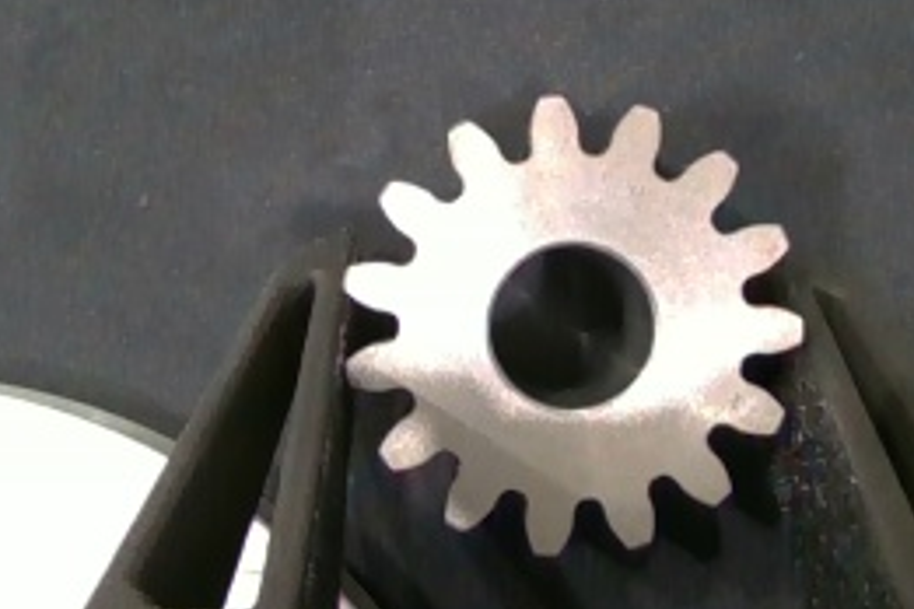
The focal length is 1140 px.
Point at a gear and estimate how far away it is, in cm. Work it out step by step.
Location: (572, 411)
Edges: (400, 327), (800, 327)
Size in the image = 800 - 400 = 400 px
Real size ~ 3.9 cm
Distance from the camera = focal length * real size / size in the image = 1140 * 3.9 / 400 = 11.1 cm
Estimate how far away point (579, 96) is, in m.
0.127
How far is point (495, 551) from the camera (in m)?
0.129
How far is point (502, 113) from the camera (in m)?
0.127
